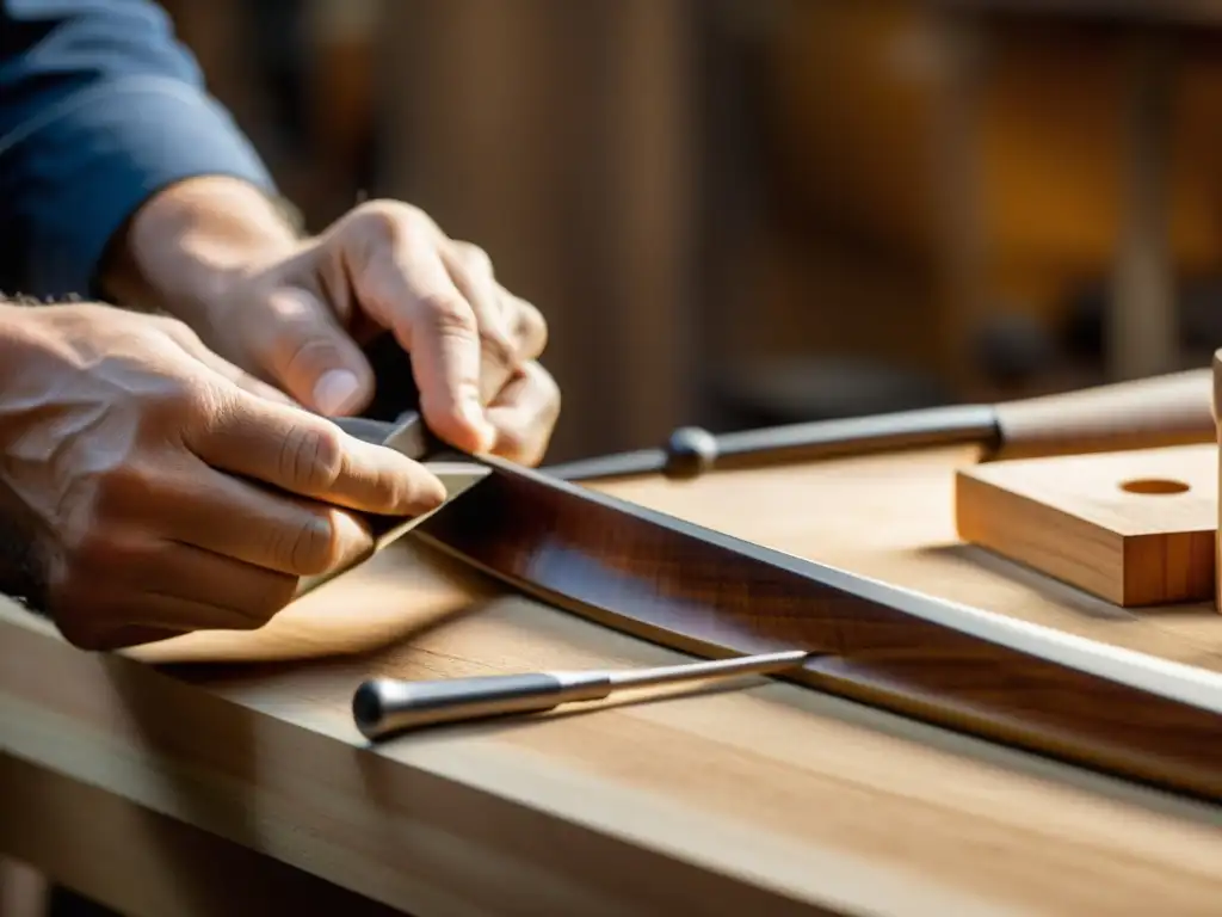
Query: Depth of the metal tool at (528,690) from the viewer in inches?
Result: Roughly 34.0 inches.
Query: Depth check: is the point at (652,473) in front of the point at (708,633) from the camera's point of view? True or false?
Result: False.
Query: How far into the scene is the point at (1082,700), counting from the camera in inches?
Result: Roughly 33.0 inches.
